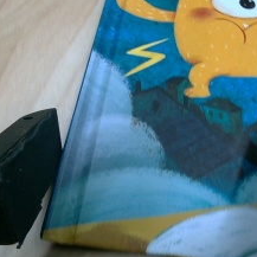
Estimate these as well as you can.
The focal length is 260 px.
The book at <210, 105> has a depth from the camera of 10 cm.
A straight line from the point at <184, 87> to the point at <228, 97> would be 2 cm long.
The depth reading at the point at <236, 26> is 13 cm.
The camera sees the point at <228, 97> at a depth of 11 cm.
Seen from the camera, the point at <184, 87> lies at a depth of 11 cm.
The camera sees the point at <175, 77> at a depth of 11 cm.
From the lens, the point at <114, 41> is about 12 cm away.
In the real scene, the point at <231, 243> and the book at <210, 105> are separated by 5 cm, point to point.
